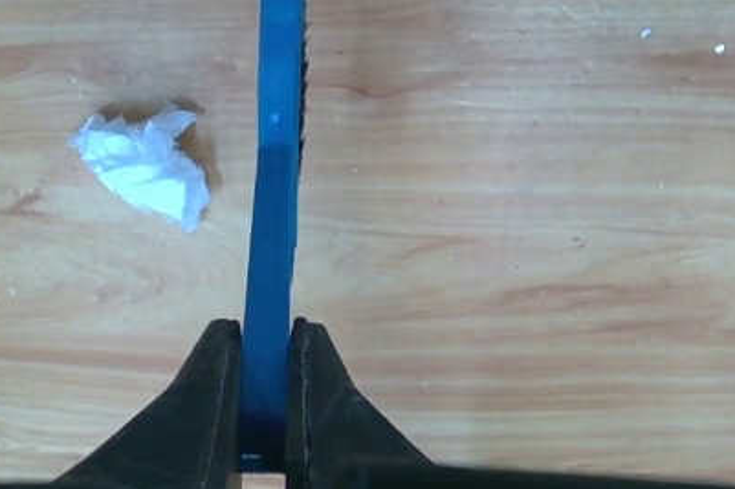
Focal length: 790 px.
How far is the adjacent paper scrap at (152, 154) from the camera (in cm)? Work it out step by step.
Real size ≈ 5.2 cm
Opposite edges: (84, 122), (204, 178)
Size in pixels = sqrt((204 - 84)^2 + (178 - 122)^2) = 132 px
Distance = focal length * real size / size in pixels = 790 * 5.2 / 132 = 31.1 cm
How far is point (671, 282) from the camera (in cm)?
31.3
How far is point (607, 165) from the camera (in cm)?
30.0
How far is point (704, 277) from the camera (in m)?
0.310
